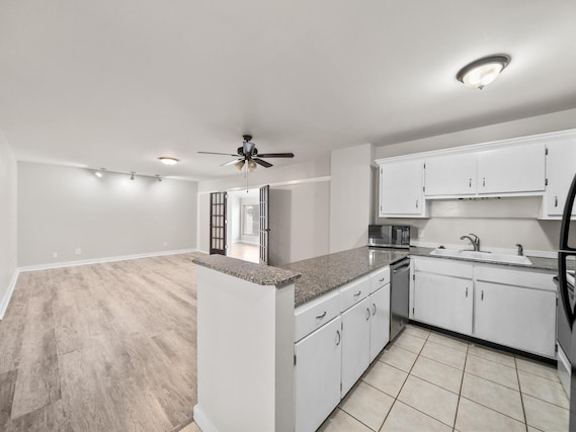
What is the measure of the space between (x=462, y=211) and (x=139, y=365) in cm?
387

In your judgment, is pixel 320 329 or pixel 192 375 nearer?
pixel 320 329

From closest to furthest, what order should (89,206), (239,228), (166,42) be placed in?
(166,42) → (89,206) → (239,228)

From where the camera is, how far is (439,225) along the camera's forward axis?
302cm

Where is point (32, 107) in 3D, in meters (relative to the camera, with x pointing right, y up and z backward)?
(-2.70, 1.15, -2.63)

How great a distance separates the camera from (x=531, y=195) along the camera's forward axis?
7.35 ft

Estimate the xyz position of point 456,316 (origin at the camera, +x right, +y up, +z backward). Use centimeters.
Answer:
(180, -107, -239)

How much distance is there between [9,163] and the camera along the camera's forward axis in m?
4.16

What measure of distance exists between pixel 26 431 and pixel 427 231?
4047 millimetres

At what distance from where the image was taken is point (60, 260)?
19.1ft

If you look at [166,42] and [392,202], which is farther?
[392,202]

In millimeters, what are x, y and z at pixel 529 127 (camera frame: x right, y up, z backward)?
(2714, 985, -2456)

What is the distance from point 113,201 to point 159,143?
389cm

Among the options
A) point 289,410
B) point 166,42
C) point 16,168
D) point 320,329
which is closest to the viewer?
point 289,410

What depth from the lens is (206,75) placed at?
75.3 inches

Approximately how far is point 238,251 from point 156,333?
233 inches

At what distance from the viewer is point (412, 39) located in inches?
56.8

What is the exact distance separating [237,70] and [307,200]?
313cm

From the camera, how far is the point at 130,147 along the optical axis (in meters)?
4.03

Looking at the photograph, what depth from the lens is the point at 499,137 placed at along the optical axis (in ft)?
8.64

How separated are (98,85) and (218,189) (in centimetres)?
520

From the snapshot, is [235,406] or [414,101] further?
[414,101]

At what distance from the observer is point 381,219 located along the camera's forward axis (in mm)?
3613
